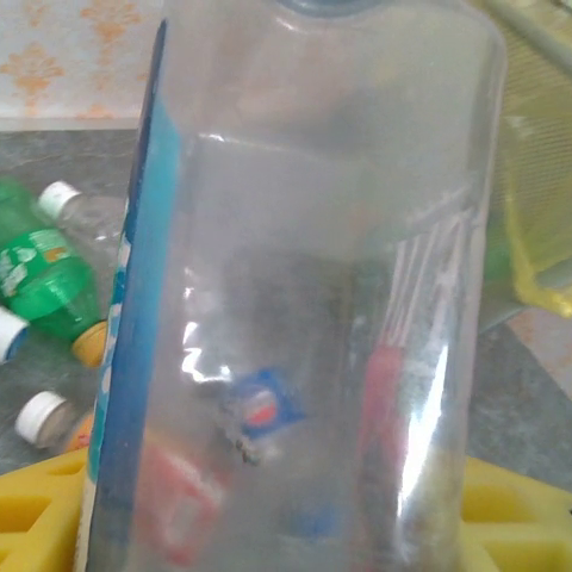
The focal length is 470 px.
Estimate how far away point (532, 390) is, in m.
0.529
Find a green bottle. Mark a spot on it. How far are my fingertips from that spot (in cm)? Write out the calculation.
Where the fingertips would meet: pixel (251, 460), depth ≈ 9.4 cm
Green bottle: pixel (43, 280), depth ≈ 30.3 cm
Ahead = object depth - fingertip depth = 30.3 - 9.4 = 20.9 cm
Right of the fingertips ≈ -13.2 cm
Down from the fingertips ≈ -3.9 cm
Straight-line distance = sqrt(ahead^2 + right^2 + down^2) = sqrt(20.9^2 + (-13.2)^2 + (-3.9)^2) = 25.0 cm
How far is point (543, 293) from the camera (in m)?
0.336
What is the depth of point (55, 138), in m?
0.464
